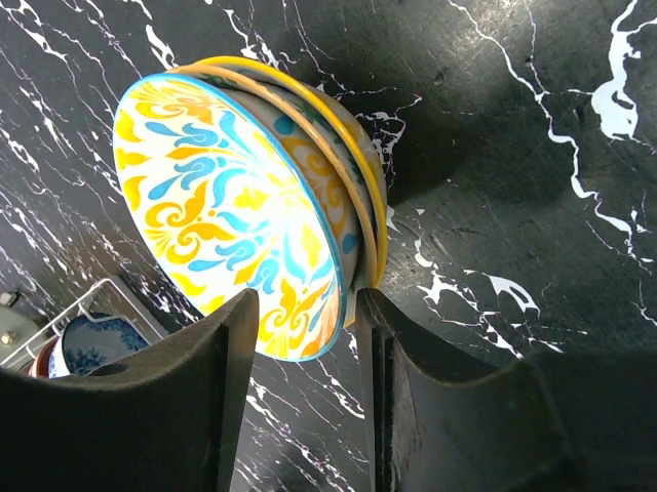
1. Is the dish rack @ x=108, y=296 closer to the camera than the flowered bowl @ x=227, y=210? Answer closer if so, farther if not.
Farther
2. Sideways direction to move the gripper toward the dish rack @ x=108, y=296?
Left
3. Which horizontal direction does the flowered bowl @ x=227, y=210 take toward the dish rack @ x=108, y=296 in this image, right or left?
Left
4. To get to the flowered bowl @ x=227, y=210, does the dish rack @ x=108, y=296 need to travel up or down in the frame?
Up
